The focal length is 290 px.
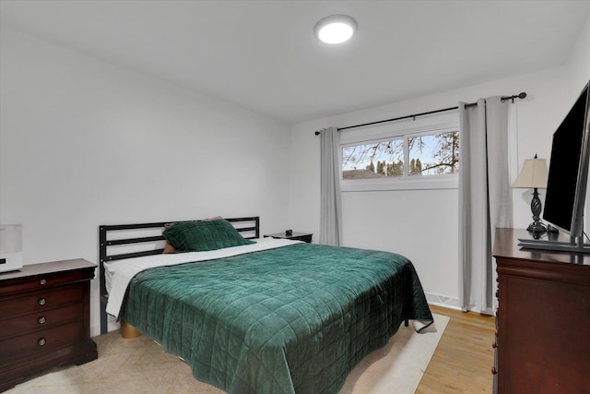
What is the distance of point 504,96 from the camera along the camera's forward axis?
3.00 m

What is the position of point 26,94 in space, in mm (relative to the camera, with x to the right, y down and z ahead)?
(-2107, -802, 2262)

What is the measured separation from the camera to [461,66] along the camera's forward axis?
9.12ft

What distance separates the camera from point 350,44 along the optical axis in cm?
238

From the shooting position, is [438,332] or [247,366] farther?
[438,332]

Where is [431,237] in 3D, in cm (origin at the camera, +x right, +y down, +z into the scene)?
(165, 49, 347)

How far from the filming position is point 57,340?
202cm

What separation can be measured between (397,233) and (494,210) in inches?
43.5

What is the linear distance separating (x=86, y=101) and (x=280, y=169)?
267 centimetres

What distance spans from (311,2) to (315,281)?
1.80m

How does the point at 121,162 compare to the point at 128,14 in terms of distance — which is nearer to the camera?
the point at 128,14

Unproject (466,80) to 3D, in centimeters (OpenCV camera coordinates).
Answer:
(185, -125, 310)

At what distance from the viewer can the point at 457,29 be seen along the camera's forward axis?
2.18 meters

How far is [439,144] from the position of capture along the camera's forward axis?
355 centimetres

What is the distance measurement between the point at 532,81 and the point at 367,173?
2.01 metres

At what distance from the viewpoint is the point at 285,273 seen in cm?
204

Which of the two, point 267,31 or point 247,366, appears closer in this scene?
point 247,366

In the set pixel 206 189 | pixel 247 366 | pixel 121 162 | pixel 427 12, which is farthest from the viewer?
pixel 206 189

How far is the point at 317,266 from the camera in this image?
7.43 feet

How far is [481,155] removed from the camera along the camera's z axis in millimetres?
3057

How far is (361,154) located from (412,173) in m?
0.78

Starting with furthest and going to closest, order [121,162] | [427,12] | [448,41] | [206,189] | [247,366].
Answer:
[206,189], [121,162], [448,41], [427,12], [247,366]

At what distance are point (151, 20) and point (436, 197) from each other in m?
3.31
